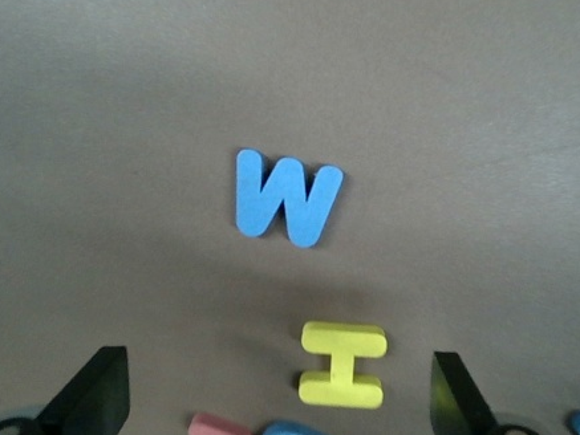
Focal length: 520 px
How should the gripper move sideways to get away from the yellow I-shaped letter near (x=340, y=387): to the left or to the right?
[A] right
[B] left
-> [B] left
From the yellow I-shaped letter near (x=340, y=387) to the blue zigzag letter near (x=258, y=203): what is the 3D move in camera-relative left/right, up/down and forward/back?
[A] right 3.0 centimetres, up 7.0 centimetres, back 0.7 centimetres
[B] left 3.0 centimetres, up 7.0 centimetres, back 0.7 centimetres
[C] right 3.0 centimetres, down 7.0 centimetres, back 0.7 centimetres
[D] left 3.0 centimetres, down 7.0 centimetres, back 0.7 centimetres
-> [B] left 3.0 centimetres, up 7.0 centimetres, back 0.7 centimetres
